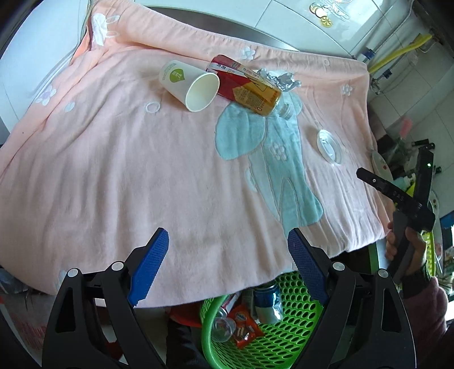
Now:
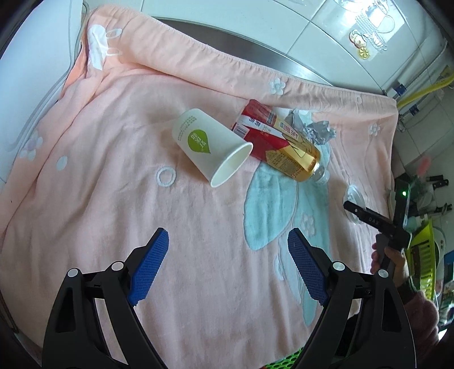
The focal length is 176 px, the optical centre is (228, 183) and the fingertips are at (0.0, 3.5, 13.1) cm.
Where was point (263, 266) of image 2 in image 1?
[234, 173]
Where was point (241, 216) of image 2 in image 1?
[213, 133]
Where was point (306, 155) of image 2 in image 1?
[266, 89]
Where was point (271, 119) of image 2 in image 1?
[236, 65]
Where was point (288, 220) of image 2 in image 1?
[258, 143]
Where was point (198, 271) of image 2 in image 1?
[173, 169]
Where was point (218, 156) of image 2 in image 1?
[190, 80]
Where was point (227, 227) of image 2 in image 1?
[200, 138]
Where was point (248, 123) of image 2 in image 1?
[216, 67]
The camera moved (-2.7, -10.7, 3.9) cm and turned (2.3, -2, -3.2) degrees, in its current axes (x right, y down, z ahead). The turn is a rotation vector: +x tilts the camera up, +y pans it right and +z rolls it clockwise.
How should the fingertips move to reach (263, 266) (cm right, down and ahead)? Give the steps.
Same point in image 1: (234, 173)
Lens distortion: too large to triangulate
Depth ≈ 20.0 cm
Right of the camera ≈ 4.4 cm
Down from the camera ≈ 10.4 cm
Offset = (right, down, depth) − fingertips = (4.4, 10.4, 20.0) − (0.0, 3.5, 13.1) = (4.4, 6.9, 6.9) cm
Between the fingers? no
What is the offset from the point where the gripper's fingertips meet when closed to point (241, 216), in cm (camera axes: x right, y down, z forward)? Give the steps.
Same point in image 1: (213, 133)
Lens distortion: small
With the camera's turn undone = (213, 133) rotated by (-2.3, 2, 3.2) degrees = (222, 140)
Shift in y = 140 − 216 = -76 px
Pixels from centre = 140 − 183 = -43 px
Depth = (focal length × move down − pixels from centre × move ahead) ÷ shift = (176 × (-10.7) − (-43) × 3.9) ÷ (-76) = (-1883.2 − (-167.7)) ÷ (-76) = -1715.5 ÷ (-76) = 22.6 cm
Right of the camera = (x − centre x) × depth ÷ focal length = (241 − 228) × 22.6 ÷ 176 = 1.7 cm
Down from the camera = (y − centre y) × depth ÷ focal length = (216 − 183) × 22.6 ÷ 176 = 4.2 cm
Offset = (right, down, depth) − fingertips = (1.7, 4.2, 22.6) − (0.0, 3.5, 13.1) = (1.7, 0.7, 9.5) cm
Between the fingers? no
